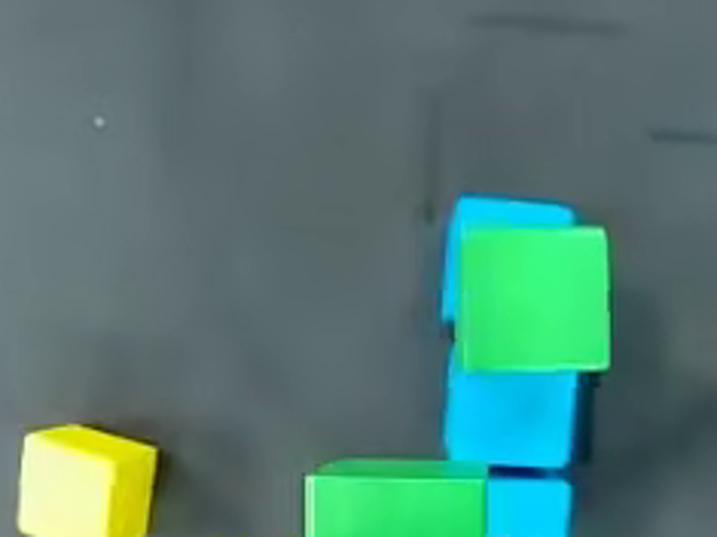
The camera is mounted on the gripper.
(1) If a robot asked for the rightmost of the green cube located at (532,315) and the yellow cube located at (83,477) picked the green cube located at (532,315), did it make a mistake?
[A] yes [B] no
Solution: B
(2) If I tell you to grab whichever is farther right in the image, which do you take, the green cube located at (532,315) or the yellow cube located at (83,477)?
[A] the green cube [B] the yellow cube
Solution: A
